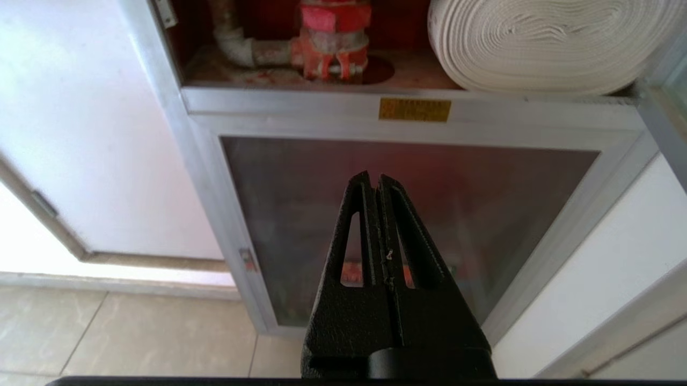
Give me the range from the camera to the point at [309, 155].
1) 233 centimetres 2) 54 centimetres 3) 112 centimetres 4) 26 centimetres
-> 2
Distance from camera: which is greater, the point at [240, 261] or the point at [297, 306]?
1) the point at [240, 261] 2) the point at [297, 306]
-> 2
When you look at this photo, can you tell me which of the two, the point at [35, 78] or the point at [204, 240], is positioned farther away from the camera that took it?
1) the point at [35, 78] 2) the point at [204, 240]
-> 2
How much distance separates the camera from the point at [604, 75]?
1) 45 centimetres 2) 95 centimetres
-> 1
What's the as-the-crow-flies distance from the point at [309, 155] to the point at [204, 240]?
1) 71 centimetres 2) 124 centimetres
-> 1
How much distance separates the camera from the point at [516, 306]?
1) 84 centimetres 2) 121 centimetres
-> 1
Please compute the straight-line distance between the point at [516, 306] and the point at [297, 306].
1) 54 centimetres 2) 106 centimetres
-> 1
